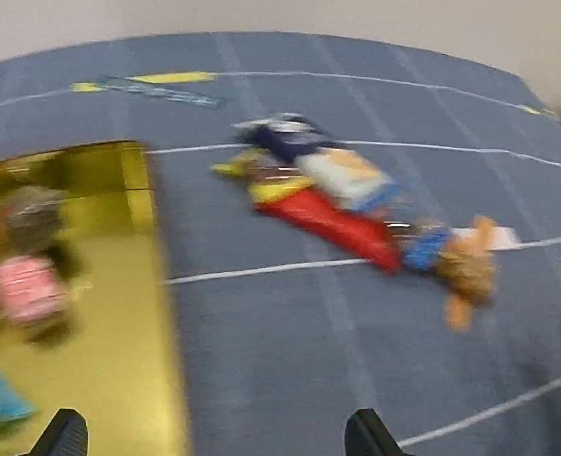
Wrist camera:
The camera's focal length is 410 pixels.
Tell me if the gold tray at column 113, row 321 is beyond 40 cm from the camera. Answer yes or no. no
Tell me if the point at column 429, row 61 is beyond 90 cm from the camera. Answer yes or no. no
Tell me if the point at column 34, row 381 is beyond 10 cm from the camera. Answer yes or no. yes
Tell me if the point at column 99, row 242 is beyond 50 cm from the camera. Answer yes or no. no
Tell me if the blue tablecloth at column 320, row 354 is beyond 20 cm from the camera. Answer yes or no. yes
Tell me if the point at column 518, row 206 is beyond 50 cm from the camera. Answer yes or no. no
